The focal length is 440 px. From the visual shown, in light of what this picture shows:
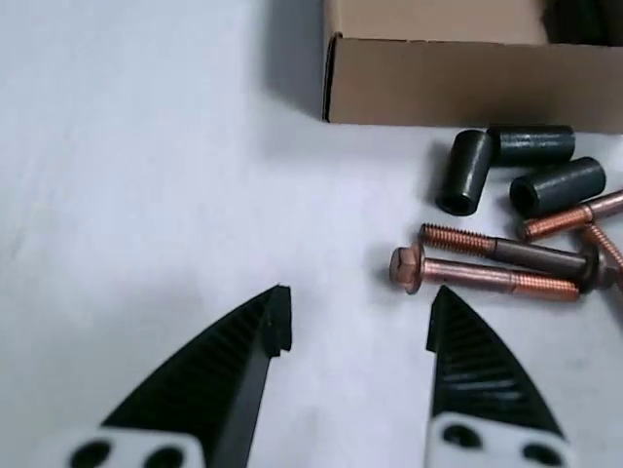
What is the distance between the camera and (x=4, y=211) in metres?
0.18

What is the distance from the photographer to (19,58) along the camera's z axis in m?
0.22

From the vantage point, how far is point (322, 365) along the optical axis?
164 mm

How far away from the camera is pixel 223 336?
0.352 ft

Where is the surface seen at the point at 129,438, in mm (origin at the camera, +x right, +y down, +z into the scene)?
(-31, 35, 76)

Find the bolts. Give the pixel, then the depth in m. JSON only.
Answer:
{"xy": [477, 276], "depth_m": 0.170}

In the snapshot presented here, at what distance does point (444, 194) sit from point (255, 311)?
102 millimetres

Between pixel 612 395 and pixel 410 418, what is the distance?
0.08m

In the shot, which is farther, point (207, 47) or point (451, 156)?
point (207, 47)

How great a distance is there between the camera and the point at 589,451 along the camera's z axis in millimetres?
155

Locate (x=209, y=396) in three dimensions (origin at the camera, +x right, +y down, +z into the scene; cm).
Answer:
(-2.1, 3.3, 8.9)

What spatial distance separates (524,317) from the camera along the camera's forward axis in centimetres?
17.5

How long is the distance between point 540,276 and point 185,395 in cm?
14.4

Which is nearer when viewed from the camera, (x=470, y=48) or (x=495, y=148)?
(x=470, y=48)

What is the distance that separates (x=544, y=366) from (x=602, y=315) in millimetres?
34

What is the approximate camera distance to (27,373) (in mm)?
159

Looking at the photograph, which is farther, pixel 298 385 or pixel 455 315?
pixel 298 385

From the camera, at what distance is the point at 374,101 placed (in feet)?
0.64
